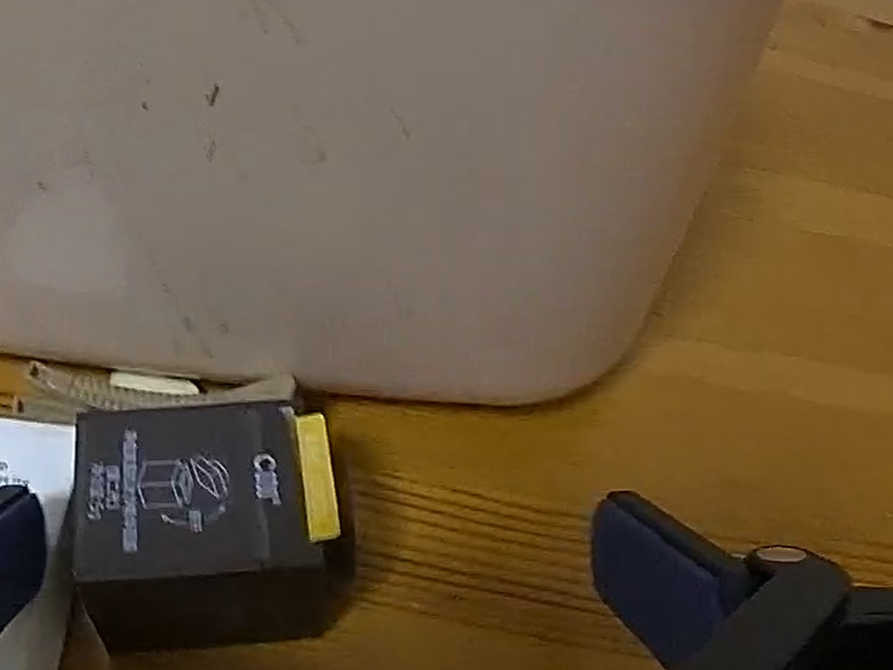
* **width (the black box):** 0.044 meters
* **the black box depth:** 0.140 meters
